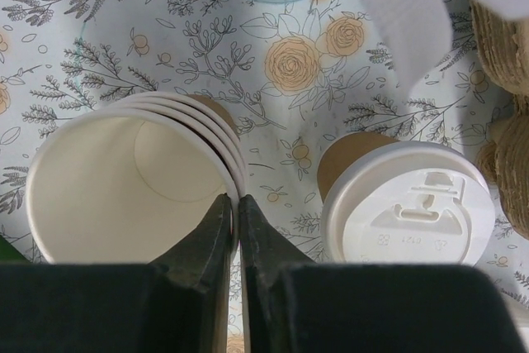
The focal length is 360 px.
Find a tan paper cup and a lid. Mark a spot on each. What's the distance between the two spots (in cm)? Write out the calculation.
Tan paper cup: pixel (128, 177), depth: about 20.0 cm
Lid: pixel (415, 224), depth: about 18.3 cm
Difference in the image plane: about 15.5 cm
Depth difference = 20.0 - 18.3 = 1.7 cm
Straight-line distance = sqrt(difference in the image plane^2 + depth difference^2) = sqrt(15.5^2 + 1.7^2) = 15.6 cm
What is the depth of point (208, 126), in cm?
15.0
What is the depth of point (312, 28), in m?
0.25
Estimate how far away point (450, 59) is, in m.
0.25
